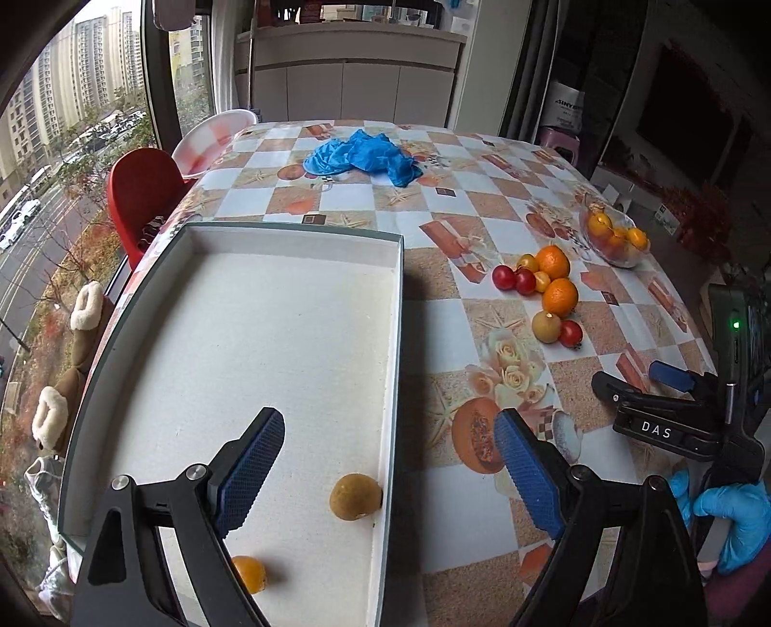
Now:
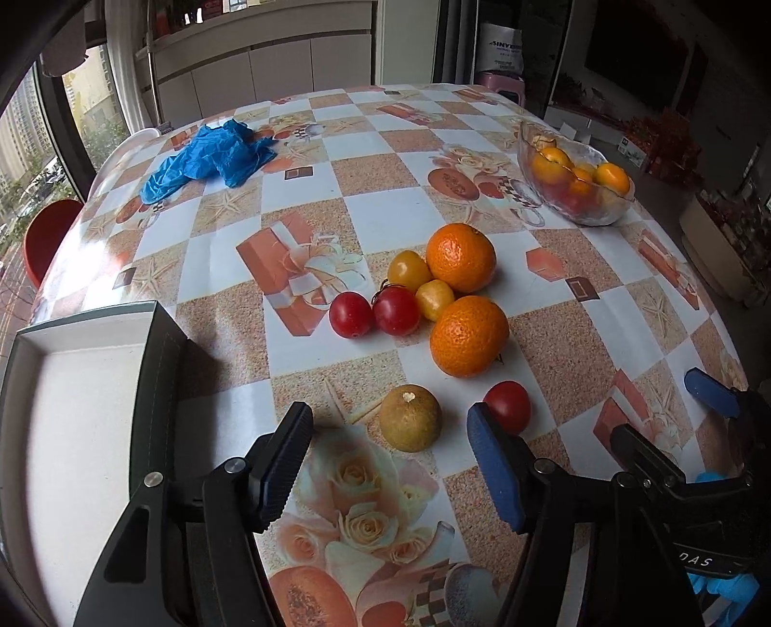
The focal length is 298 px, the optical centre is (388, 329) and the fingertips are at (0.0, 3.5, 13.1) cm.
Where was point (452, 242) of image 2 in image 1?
[553, 254]
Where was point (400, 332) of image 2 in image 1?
[524, 292]
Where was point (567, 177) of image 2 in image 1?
[608, 233]
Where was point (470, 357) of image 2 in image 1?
[564, 307]
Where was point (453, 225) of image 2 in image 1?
[552, 246]
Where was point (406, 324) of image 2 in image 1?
[529, 288]
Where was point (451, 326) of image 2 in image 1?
[555, 291]
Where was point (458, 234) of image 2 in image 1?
[555, 250]
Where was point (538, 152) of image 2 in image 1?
[593, 215]
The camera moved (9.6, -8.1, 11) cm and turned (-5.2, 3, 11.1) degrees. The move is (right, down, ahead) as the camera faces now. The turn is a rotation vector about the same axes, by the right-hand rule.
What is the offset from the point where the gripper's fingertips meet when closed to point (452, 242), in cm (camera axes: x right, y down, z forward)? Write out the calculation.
Match in image 1: (553, 254)
Lens distortion: too large to triangulate
Depth by eye ≈ 14.2 cm
Right of the camera ≈ 3.2 cm
Down from the camera ≈ -4.3 cm
Offset = (right, down, depth) − fingertips = (3.2, -4.3, 14.2) − (0.0, 3.5, 13.1) = (3.2, -7.8, 1.1) cm
Is that point where the fingertips would close? no
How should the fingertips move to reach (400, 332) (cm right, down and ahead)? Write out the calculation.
Match in image 1: (524, 292)
Lens distortion: too large to triangulate
Depth by eye ≈ 14.1 cm
Right of the camera = (x − centre x) × depth / focal length = (400 − 388) × 14.1 / 298 = 0.6 cm
Down from the camera = (y − centre y) × depth / focal length = (332 − 329) × 14.1 / 298 = 0.1 cm
Offset = (right, down, depth) − fingertips = (0.6, 0.1, 14.1) − (0.0, 3.5, 13.1) = (0.6, -3.4, 1.0) cm
Is that point where the fingertips would close? no
